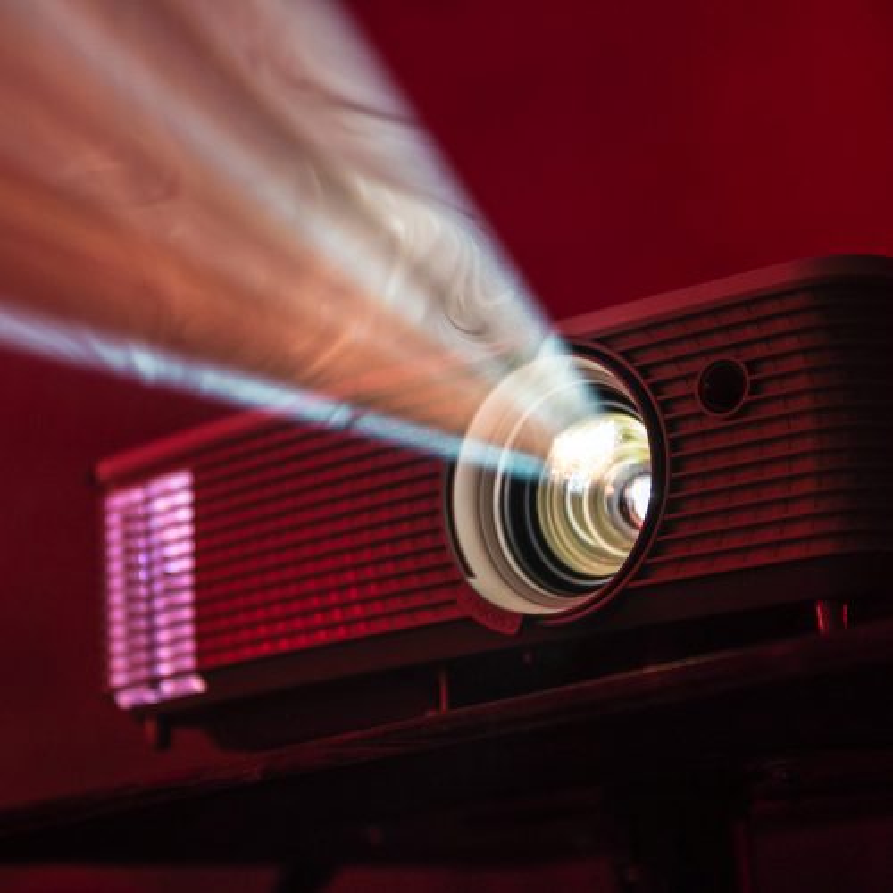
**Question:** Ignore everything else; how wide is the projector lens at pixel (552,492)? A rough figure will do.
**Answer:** Roughly 7 centimetres.

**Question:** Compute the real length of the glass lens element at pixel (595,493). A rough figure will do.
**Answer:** Roughly 5 centimetres.

